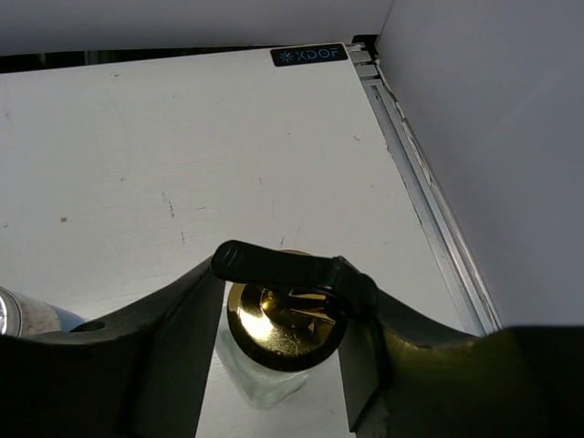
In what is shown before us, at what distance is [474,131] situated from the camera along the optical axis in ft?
1.332

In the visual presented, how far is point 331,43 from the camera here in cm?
52.7

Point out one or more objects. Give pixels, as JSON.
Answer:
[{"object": "clear glass bottle", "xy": [260, 383]}]

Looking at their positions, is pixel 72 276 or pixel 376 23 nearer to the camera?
pixel 72 276

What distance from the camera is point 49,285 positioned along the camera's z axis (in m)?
0.349

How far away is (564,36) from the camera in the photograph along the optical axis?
29.1cm

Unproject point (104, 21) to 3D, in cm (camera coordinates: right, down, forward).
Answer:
(-24.2, -26.2, 45.5)

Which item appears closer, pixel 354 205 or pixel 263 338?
pixel 263 338

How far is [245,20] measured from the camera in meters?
0.487

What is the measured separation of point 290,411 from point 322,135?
31.6cm

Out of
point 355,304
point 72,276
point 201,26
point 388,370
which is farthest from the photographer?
point 201,26

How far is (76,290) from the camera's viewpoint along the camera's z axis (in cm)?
35.0

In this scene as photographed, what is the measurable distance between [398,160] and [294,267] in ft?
1.398

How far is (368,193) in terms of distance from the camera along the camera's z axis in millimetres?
428

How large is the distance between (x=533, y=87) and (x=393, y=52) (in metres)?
0.244

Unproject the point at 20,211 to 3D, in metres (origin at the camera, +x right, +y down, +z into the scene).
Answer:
(-0.289, -0.014, 0.376)

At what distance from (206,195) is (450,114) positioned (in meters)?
0.311

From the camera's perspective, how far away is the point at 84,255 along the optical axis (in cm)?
36.5
